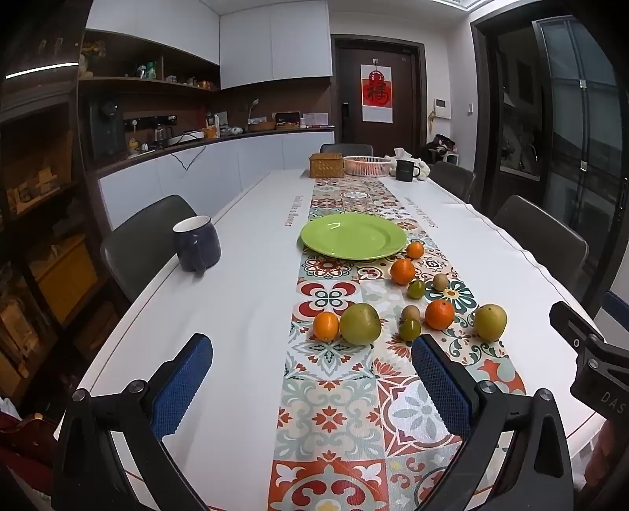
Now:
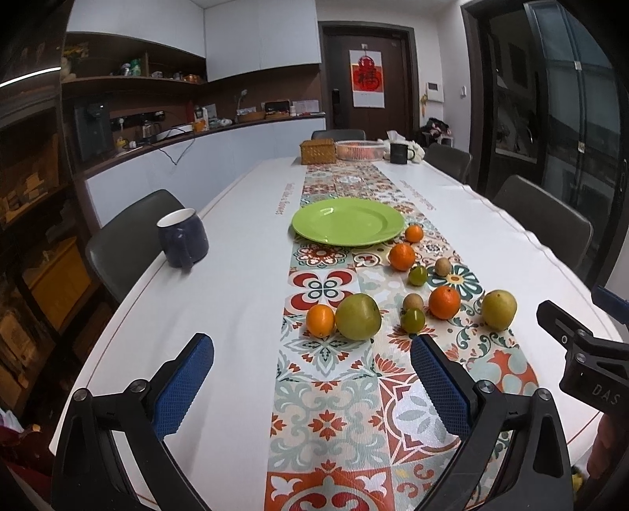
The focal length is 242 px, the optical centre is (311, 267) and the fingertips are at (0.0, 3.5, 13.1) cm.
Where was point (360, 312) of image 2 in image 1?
[362, 319]
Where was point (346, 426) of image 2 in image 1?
[346, 420]
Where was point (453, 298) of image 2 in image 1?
[448, 311]
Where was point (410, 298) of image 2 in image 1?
[408, 309]
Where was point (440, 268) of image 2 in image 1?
[438, 283]
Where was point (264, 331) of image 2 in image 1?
[272, 334]
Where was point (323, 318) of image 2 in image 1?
[328, 324]
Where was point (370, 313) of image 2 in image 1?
[371, 320]
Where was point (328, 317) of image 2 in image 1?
[333, 323]
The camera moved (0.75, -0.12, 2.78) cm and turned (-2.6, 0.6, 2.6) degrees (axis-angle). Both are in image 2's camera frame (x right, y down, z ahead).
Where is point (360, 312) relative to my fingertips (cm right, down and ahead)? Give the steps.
In image 1: (362, 319)
Lens distortion: small
Corrected for the turn = (362, 319) rotated by (2.6, -0.6, -2.6) degrees = (361, 305)
Disparity in y = 305 − 312 = -7 px, too small to triangulate
Depth by eye ≈ 23.0 cm
Right of the camera ≈ 4.8 cm
Down from the camera ≈ 4.4 cm
Offset = (right, down, depth) − fingertips = (4.8, 4.4, 23.0) − (0.0, 3.5, 13.1) = (4.8, 0.9, 9.9) cm
If I closed now, would that point be between the fingertips? no
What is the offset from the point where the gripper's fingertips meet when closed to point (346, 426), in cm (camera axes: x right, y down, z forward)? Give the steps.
In image 1: (346, 420)
Lens distortion: noticeable, but triangulation still works here
Corrected for the turn = (346, 420) rotated by (2.6, -0.6, -2.6) degrees = (349, 403)
Disparity in y = 403 − 426 = -23 px
Pixels from centre = 403 − 267 = 136 px
Depth = (focal length × move down − pixels from centre × move ahead) / disparity = (242 × (-0.12) − 136 × 2.78) / (-23) = (-29.04 − 378.08) / (-23) = -407.12 / (-23) = 17.7 cm
Right of the camera ≈ 3.0 cm
Down from the camera ≈ 13.9 cm
Offset = (right, down, depth) − fingertips = (3.0, 13.9, 17.7) − (0.0, 3.5, 13.1) = (3.0, 10.4, 4.6) cm
If I closed now, would that point be between the fingertips? no
